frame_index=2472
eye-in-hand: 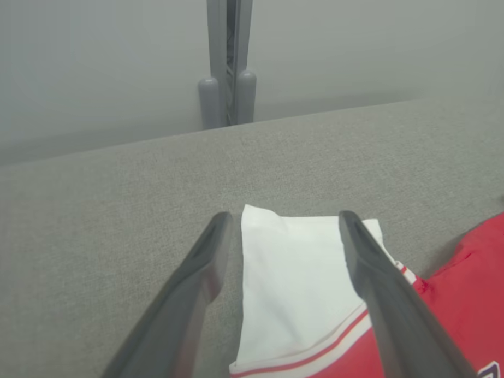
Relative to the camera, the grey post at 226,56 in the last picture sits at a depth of 49 centimetres.
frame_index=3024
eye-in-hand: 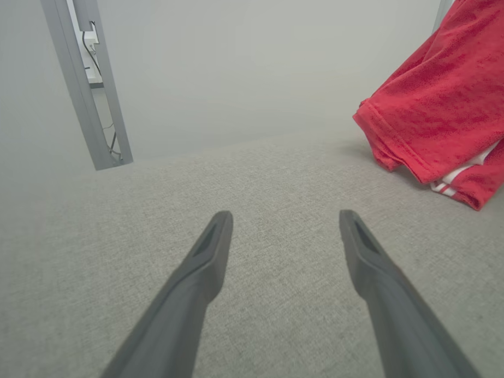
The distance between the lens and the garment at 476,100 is 22 centimetres.
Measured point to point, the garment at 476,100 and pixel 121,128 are 58 centimetres apart.
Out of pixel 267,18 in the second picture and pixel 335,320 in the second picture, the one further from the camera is pixel 267,18 in the second picture.
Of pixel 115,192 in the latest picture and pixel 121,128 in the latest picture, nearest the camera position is pixel 115,192 in the latest picture.
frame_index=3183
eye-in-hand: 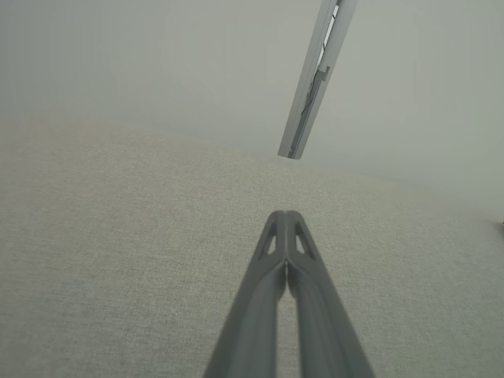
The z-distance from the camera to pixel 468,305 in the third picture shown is 25 centimetres.
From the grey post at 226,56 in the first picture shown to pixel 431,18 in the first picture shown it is 43 centimetres.
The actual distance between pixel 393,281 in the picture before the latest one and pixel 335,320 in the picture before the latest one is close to 9 centimetres.
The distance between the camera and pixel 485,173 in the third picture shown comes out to 75 centimetres.
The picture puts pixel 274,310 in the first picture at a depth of 20 centimetres.
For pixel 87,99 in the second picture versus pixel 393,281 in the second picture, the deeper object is pixel 87,99 in the second picture.
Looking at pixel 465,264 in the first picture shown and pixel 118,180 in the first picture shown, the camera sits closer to pixel 465,264 in the first picture shown.
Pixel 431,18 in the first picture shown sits 50 centimetres from the camera.
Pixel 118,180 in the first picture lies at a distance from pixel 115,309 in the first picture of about 12 centimetres.
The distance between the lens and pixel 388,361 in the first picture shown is 6 centimetres.
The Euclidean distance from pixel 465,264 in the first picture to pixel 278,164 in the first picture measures 20 centimetres.
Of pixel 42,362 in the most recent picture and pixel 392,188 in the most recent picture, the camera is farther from pixel 392,188 in the most recent picture.
